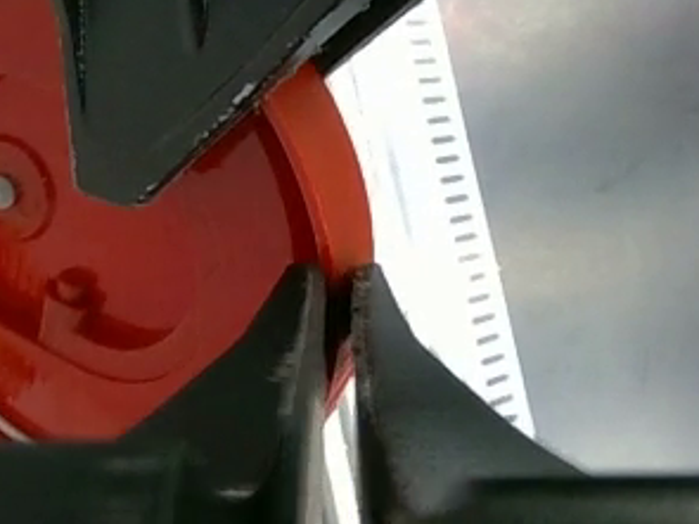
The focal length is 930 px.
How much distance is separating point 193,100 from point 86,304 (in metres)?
0.067

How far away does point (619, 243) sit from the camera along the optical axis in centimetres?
58.1

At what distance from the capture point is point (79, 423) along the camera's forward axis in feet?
0.629

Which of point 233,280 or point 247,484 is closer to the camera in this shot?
point 247,484

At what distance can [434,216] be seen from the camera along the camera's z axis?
0.501 meters

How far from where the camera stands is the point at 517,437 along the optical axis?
8.4 cm

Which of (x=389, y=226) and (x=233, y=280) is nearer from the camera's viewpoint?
(x=233, y=280)

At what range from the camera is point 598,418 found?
552 mm

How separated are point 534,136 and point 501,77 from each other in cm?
4.1

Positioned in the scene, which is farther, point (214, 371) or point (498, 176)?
point (498, 176)

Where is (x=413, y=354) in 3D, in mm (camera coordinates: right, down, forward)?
(7, 10, 106)

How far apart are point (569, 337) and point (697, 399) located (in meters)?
0.117

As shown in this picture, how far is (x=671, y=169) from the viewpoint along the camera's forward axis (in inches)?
24.37

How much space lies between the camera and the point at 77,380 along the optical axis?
0.619 feet

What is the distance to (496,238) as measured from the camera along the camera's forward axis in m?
0.524

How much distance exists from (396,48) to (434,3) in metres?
0.043

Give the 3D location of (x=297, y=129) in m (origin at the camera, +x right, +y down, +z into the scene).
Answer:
(-0.008, -0.020, 0.140)

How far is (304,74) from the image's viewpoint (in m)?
0.144

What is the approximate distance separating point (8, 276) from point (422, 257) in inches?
12.61

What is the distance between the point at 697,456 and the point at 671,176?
0.179 metres

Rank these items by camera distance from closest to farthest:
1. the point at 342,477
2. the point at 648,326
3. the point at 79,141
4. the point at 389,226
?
the point at 79,141, the point at 342,477, the point at 389,226, the point at 648,326

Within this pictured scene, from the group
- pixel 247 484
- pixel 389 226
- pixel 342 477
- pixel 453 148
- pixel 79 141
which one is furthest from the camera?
pixel 453 148

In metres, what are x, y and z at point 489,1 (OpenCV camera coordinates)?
(0.084, -0.156, 0.544)
